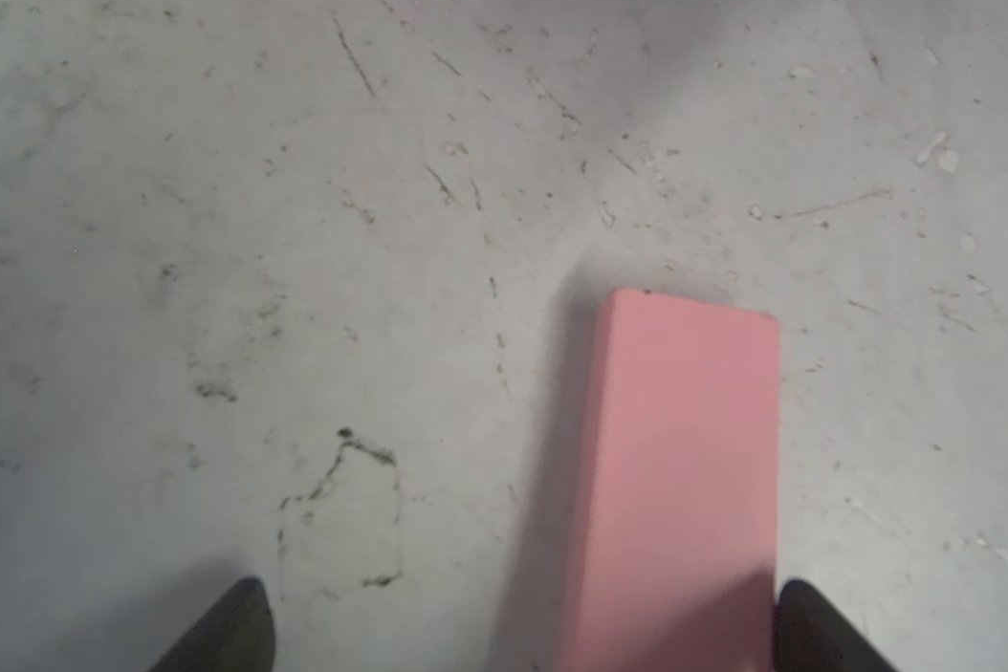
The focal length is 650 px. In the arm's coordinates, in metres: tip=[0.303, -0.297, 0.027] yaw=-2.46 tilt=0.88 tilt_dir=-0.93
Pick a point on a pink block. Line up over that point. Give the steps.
Pink block: pixel (670, 522)
Spot straight below the gripper: (520, 619)
Offset right in the image ~ 0.022 m
Offset up in the image ~ 0.013 m
Image right, in the arm's axes = (cos(yaw), sin(yaw)) = (cos(-2.46), sin(-2.46)) = (-0.777, -0.630)
Image up, in the arm's axes = (-sin(yaw), cos(yaw)) = (0.630, -0.777)
Move = offset right * image right + offset up * image up = 0.022 * (-0.777, -0.630) + 0.013 * (0.630, -0.777) = (-0.009, -0.024) m
Goal = tip + move = (0.303, -0.297) + (-0.009, -0.024) = (0.294, -0.321) m
Distance to move = sqrt((-0.009)**2 + (-0.024)**2) = 0.026 m
Already lined up (within 0.02 m)? 0.026 >= 0.02, so no
